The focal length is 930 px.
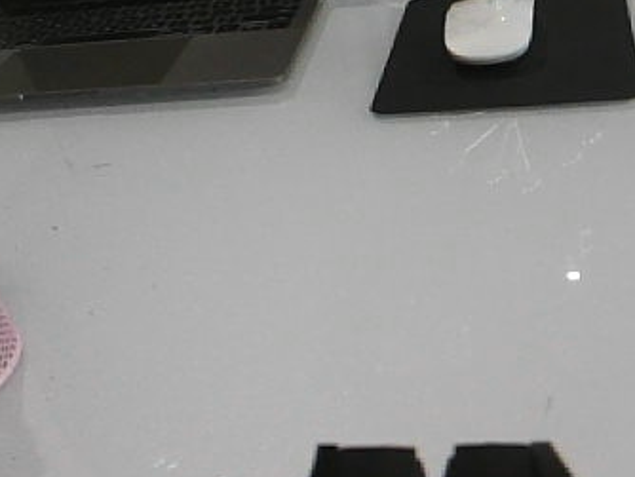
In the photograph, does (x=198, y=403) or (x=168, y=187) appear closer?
(x=198, y=403)

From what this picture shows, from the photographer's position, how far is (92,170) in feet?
1.871

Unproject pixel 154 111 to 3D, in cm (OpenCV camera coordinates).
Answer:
(-10.5, -8.3, 62.9)

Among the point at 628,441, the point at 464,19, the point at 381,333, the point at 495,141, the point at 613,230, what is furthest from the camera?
the point at 464,19

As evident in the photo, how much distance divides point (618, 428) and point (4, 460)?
229mm

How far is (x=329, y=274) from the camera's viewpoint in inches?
17.18

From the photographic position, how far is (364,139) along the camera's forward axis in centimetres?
55.0

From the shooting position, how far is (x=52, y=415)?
1.269 feet

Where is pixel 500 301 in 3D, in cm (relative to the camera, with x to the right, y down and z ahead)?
(7.9, 2.7, 39.7)

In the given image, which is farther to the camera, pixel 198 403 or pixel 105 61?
pixel 105 61

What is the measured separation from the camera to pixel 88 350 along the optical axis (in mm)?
420

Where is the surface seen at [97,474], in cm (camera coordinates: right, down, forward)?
(-8.0, 8.7, 35.3)

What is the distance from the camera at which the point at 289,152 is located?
549 mm

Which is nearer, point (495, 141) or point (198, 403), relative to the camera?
point (198, 403)

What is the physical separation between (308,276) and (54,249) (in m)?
0.144

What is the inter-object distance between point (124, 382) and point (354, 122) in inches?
9.42

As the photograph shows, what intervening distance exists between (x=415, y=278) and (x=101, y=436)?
0.149 meters

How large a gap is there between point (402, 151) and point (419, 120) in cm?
3.8

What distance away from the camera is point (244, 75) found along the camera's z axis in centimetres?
63.7

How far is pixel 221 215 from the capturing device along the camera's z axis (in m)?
0.500

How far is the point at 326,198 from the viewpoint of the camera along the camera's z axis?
0.497 m

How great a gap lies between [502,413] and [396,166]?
0.674 feet

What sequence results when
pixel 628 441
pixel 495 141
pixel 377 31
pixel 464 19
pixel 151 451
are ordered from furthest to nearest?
pixel 377 31, pixel 464 19, pixel 495 141, pixel 151 451, pixel 628 441
